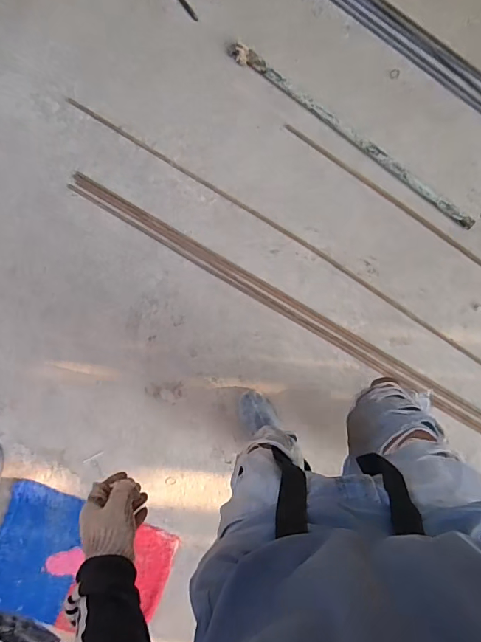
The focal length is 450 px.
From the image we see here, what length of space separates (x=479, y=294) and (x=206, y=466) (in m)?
1.03

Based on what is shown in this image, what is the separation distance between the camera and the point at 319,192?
4.698 ft

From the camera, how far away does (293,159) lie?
1441 mm

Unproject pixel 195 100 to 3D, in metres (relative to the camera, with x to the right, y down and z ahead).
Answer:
(-0.145, -0.703, 1.502)

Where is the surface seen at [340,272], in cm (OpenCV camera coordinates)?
(31.8, -15.0, 144.2)

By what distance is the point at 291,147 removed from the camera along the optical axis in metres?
1.44

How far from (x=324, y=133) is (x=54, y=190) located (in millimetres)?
917

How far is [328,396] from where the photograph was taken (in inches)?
57.18

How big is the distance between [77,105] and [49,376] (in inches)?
36.46

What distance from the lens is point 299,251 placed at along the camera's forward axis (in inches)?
57.38

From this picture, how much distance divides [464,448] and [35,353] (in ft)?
4.89

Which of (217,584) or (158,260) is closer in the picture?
(217,584)

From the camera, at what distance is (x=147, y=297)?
4.922 ft

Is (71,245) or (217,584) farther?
(71,245)

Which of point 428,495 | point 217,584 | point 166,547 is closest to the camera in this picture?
point 217,584

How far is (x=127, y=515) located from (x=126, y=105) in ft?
4.56

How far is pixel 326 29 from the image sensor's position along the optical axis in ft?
4.90

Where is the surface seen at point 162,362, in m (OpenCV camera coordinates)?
(-0.262, 0.143, 1.486)

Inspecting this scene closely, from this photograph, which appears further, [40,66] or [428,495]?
[40,66]

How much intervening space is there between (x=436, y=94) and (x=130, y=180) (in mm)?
995

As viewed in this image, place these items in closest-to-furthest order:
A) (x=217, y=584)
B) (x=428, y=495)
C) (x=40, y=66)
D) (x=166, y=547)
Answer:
(x=217, y=584) < (x=428, y=495) < (x=166, y=547) < (x=40, y=66)

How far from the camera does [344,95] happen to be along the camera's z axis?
1.53m

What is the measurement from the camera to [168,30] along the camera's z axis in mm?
1524
